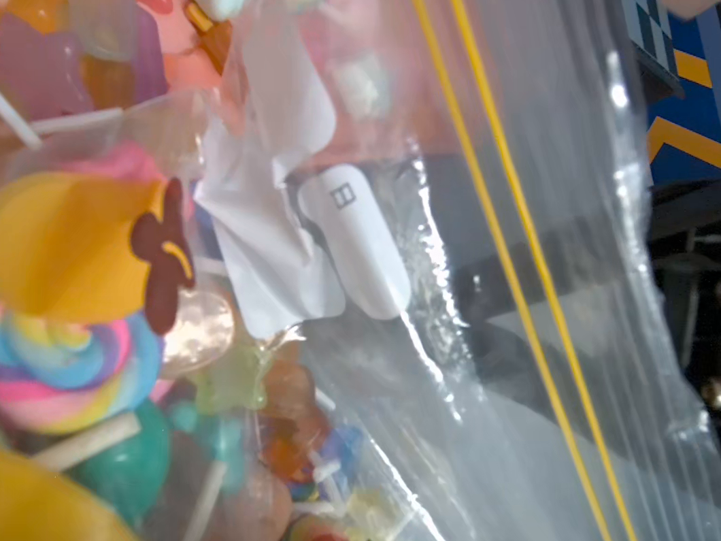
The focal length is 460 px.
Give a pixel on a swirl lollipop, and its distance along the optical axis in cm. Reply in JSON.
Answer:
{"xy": [67, 358], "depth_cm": 6.7}

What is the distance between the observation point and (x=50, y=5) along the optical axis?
10.0cm

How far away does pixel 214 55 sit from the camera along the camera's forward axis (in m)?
0.14

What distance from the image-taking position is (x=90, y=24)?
0.11m

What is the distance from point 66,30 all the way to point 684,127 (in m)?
0.58

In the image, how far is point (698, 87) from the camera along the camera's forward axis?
19.69 inches

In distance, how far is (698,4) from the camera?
0.373 feet

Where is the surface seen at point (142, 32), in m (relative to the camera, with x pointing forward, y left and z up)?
(0.121, 0.056, 0.056)

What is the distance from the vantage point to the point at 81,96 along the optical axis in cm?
10.3

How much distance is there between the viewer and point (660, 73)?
395 millimetres

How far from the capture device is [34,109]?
0.10 meters

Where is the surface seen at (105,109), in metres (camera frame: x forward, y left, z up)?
(0.107, 0.059, 0.034)

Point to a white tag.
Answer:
(342, 197)
